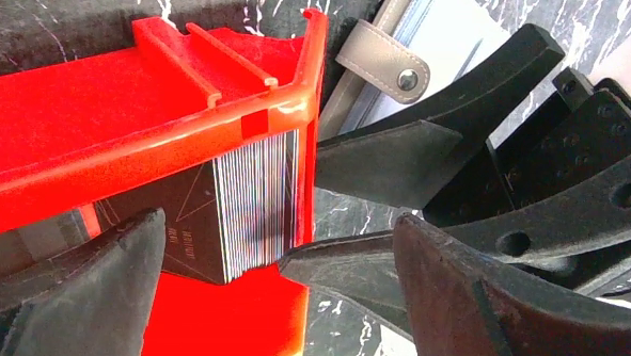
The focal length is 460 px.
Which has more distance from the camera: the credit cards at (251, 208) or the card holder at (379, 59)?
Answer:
The card holder is the farther one.
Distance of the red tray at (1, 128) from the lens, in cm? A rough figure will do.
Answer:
Roughly 11 centimeters.
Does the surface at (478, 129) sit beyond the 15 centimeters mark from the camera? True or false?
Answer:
True.
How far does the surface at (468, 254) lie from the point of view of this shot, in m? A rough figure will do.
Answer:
It's roughly 0.11 meters from the lens.
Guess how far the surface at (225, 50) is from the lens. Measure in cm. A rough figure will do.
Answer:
Roughly 13 centimeters.
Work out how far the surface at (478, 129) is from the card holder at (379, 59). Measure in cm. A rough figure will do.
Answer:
It's about 5 centimeters.
